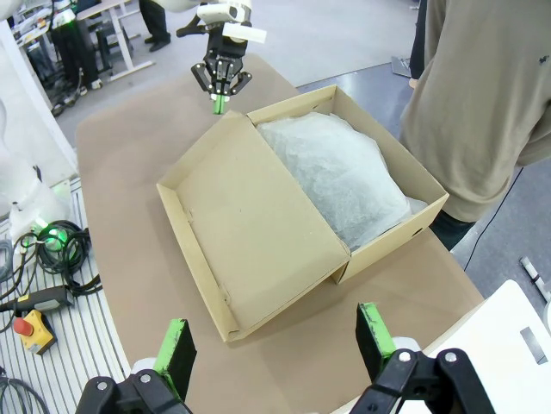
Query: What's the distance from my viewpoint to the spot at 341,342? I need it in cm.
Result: I'd say 43.6 cm.
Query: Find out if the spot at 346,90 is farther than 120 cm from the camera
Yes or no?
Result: Yes
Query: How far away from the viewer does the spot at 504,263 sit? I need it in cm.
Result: Somewhere near 119.9 cm.
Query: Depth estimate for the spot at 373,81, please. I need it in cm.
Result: 199.6 cm or so.
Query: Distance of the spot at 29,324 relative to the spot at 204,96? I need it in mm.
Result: That's roughly 706 mm.
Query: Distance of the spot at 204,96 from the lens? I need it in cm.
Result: It's about 79.3 cm away.
